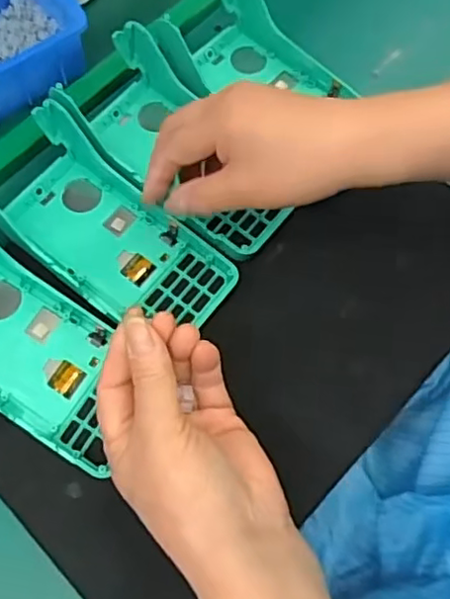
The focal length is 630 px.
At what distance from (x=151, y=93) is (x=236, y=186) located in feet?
0.544

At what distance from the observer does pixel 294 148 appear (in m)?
0.325

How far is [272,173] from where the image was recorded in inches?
12.94

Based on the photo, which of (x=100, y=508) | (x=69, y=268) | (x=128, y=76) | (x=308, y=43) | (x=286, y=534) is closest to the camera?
(x=286, y=534)

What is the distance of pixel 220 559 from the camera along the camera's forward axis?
0.900 feet

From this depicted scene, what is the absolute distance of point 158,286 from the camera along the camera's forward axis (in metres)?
0.404

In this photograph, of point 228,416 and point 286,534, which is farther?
point 228,416

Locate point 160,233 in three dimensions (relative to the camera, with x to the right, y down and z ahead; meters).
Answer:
(-0.043, -0.044, 0.415)

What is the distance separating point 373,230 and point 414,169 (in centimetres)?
10.2

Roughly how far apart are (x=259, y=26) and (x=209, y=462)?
0.330m

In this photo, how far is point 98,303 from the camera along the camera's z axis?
15.61 inches

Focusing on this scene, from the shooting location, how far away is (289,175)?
12.92 inches

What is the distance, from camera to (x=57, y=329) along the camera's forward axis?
387mm

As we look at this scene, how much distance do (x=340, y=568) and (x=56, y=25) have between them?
404 mm

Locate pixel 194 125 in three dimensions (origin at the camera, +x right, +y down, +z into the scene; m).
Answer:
(-0.016, -0.094, 0.335)

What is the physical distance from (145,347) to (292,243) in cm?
15.1

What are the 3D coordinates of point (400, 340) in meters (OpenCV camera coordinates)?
(0.109, 0.025, 0.416)

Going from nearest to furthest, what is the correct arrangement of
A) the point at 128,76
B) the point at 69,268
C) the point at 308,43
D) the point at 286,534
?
1. the point at 286,534
2. the point at 69,268
3. the point at 128,76
4. the point at 308,43

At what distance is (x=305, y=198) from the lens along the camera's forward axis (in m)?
0.331

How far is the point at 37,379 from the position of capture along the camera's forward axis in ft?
1.233

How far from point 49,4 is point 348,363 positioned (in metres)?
0.329

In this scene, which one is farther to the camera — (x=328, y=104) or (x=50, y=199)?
(x=50, y=199)
